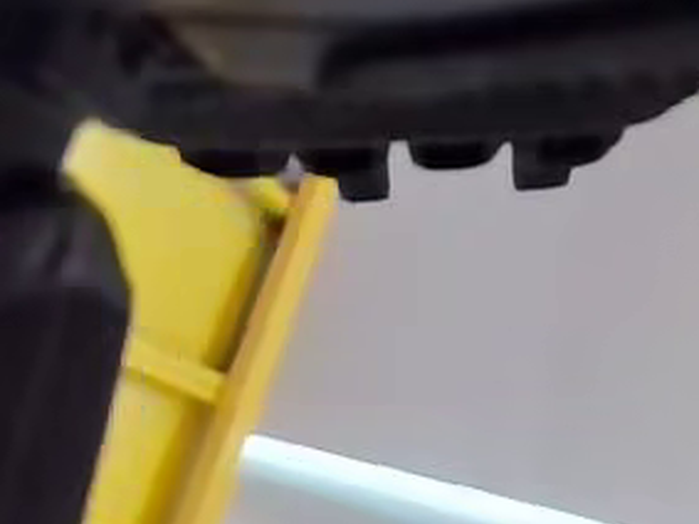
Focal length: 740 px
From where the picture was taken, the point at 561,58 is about 6.3 centimetres away.
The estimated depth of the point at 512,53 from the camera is 6.1 centimetres.
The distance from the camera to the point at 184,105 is 6.3 centimetres.
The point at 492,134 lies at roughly 7.6 centimetres from the camera.
